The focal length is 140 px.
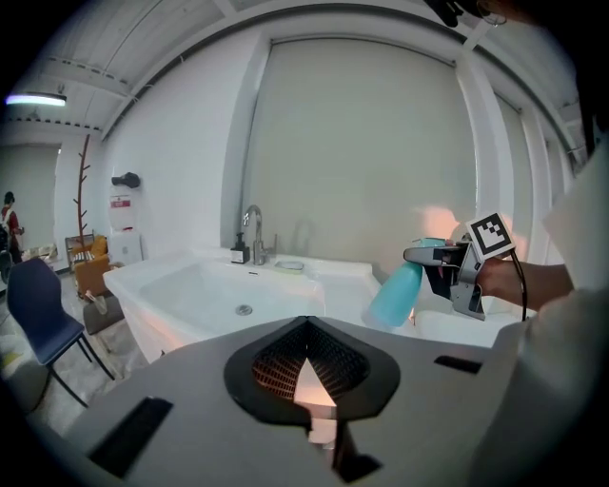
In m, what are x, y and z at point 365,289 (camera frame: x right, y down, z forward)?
(0.225, 0.173, 0.494)

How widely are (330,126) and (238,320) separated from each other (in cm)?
105.9

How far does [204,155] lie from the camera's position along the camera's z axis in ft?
2.17

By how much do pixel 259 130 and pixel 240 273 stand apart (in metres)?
0.86

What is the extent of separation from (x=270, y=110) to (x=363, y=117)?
1.894ft

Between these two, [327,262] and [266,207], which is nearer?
[327,262]

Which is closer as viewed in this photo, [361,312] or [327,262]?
[361,312]

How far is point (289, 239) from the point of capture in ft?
2.70

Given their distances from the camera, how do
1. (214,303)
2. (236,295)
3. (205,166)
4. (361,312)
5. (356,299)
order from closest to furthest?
(361,312) → (356,299) → (214,303) → (236,295) → (205,166)

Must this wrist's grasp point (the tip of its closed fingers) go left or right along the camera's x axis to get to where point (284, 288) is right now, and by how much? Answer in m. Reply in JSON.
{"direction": "left", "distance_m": 0.095}

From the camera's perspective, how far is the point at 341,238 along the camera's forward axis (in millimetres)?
779

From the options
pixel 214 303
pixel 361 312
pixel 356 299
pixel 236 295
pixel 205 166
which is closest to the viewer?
pixel 361 312

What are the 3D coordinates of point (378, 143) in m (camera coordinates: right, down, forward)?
(0.414, -0.565, 0.662)

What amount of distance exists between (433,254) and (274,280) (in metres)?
0.54

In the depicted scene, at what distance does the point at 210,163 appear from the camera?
0.66 m

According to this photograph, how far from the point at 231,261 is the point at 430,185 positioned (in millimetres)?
1151

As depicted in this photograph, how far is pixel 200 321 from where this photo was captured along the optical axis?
1.340 ft

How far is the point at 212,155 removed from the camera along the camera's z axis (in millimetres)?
651

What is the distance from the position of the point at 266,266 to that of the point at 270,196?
1.386 ft

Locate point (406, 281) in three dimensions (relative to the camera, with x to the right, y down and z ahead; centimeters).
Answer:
(19.5, 7.3, 23.6)

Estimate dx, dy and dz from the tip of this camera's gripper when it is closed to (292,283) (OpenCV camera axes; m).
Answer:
(-0.058, 0.115, 0.466)

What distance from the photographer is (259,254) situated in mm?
622

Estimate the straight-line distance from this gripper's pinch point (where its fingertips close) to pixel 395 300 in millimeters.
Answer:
218

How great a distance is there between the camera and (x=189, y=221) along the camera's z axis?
0.74 m

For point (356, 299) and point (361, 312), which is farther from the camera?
point (356, 299)

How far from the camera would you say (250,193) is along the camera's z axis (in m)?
0.82

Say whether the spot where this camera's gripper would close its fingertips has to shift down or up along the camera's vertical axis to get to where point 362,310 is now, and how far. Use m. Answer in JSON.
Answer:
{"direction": "down", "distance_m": 0.142}
